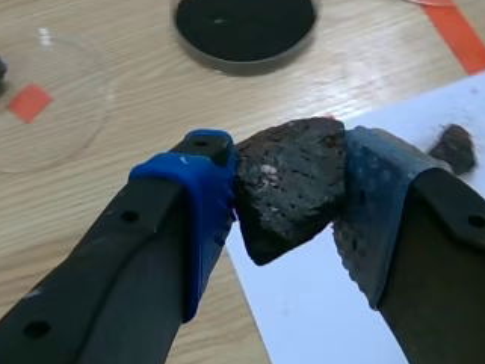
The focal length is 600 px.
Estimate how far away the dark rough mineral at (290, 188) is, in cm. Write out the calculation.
True span ≈ 2.9 cm
Edge pixels: (290, 123), (290, 248)
Span in the image = 248 - 123 = 125 px
Distance from the camera = focal length × true span / span in the image = 600 × 2.9 / 125 = 13.9 cm
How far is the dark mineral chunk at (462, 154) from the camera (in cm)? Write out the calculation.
True span ≈ 2.3 cm
Edge pixels: (440, 137), (476, 164)
Span in the image = √((476 - 440)² + (164 - 137)²) = 45 px
Distance from the camera = focal length × true span / span in the image = 600 × 2.3 / 45 = 30.7 cm
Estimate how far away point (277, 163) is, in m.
0.13
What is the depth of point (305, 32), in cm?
34.0
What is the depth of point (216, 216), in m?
0.13
